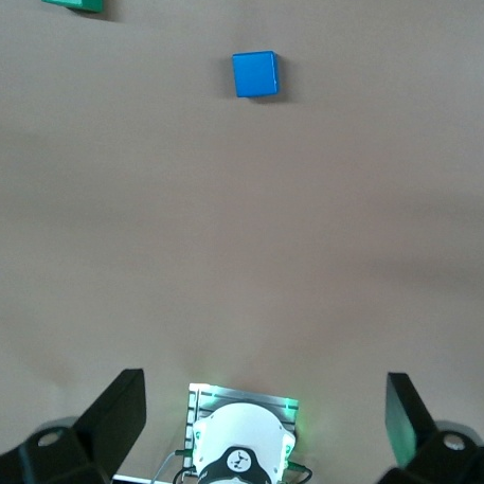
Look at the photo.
> Tell me how wide the blue block @ 255,68 is. Use a full sentence.
The blue block @ 255,68 has a width of 53 mm.
